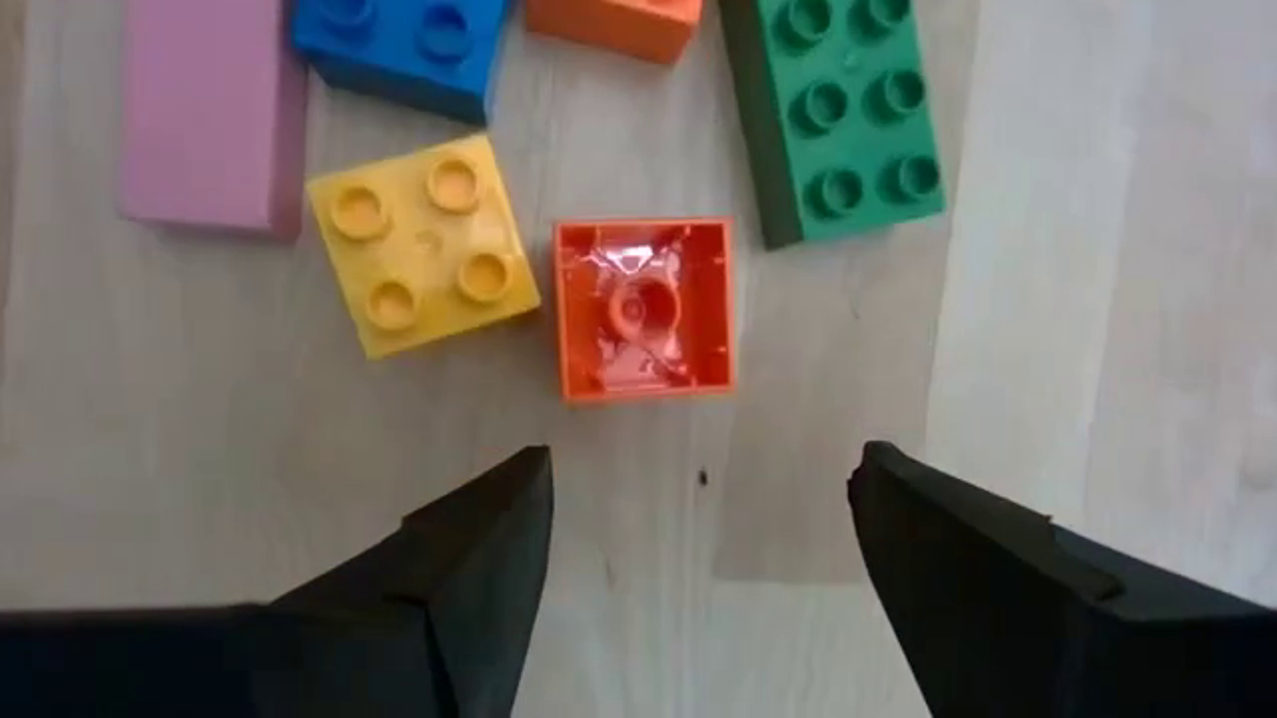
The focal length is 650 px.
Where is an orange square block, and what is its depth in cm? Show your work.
Position in the image: (641, 270)
Opposite edges: (556, 312), (732, 306)
Size in the image = sqrt((732 - 556)^2 + (312 - 306)^2) = 176 px
Real size: about 3.1 cm
Depth = focal length * real size / size in the image = 650 * 3.1 / 176 = 11.4 cm
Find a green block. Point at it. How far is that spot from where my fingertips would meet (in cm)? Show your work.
Where the fingertips would meet: at (701, 475), depth: about 10.9 cm
Green block: at (827, 58), depth: about 12.3 cm
Forward = object depth - fingertip depth = 12.3 - 10.9 = 1.4 cm
Right of the fingertips: about 2.5 cm
Down from the fingertips: about -7.7 cm
Straight-line distance = sqrt(forward^2 + right^2 + down^2) = sqrt(1.4^2 + 2.5^2 + (-7.7)^2) = 8.2 cm
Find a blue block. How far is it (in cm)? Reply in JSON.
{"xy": [406, 50], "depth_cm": 10.9}
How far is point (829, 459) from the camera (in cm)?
14.8
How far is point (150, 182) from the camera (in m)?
0.108
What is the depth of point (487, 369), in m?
0.133
